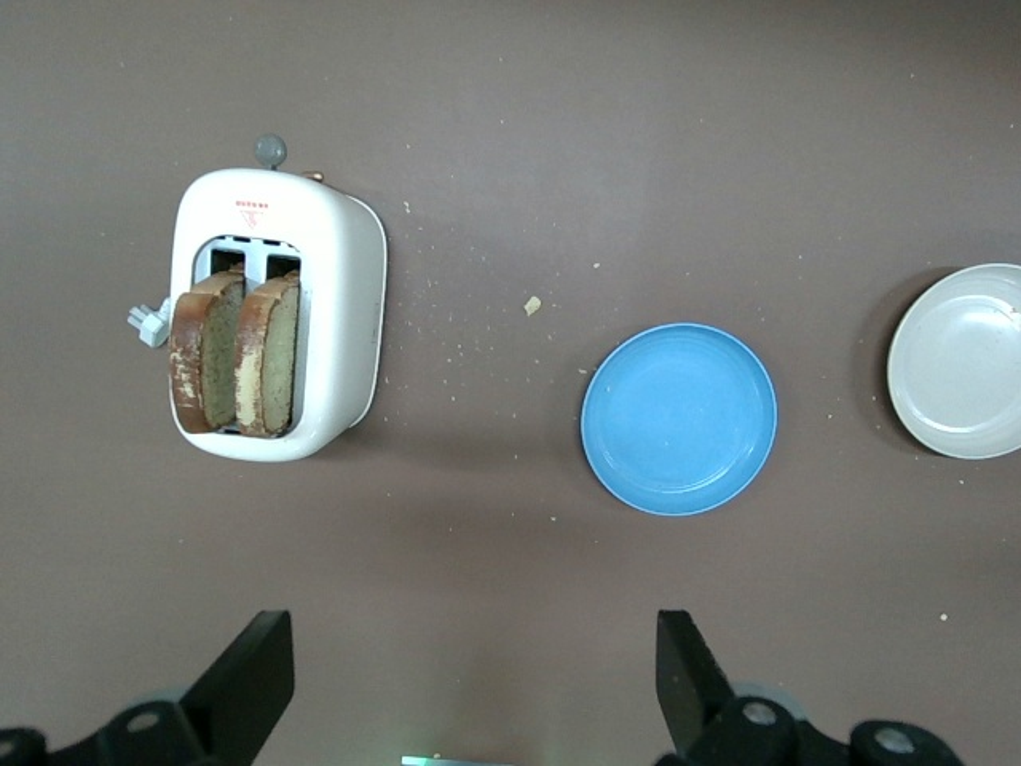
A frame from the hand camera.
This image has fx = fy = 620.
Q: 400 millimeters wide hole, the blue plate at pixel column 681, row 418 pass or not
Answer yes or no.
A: Yes
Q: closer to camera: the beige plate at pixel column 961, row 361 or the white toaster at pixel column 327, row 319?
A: The white toaster
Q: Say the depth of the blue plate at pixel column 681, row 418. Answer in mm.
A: 638 millimeters
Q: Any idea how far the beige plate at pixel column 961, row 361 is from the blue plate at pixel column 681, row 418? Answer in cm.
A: 29.2 centimeters
